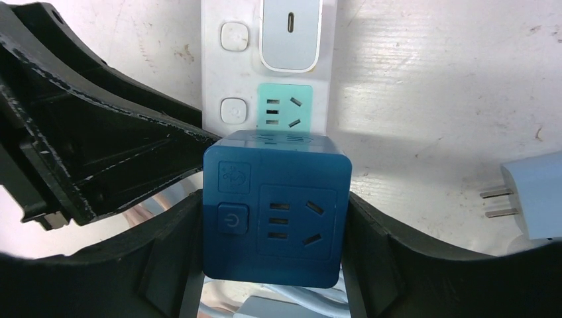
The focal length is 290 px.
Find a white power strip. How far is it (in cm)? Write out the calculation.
Location: (236, 74)
Endpoints: (202, 68), (331, 68)
Size in the image = 331 − 202 = 129 px
Actual size ≈ 7.4 cm
Depth = focal length × actual size / size in the image = 290 × 7.4 / 129 = 16.6 cm
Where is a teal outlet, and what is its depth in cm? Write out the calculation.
Location: (283, 99)
Endpoints: (258, 106), (311, 109)
Size in the image = √((311 − 258)² + (109 − 106)²) = 53 px
Actual size ≈ 3.1 cm
Depth = focal length × actual size / size in the image = 290 × 3.1 / 53 = 17.0 cm
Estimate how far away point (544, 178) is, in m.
0.152
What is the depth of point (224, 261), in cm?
11.9
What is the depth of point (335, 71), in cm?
20.1
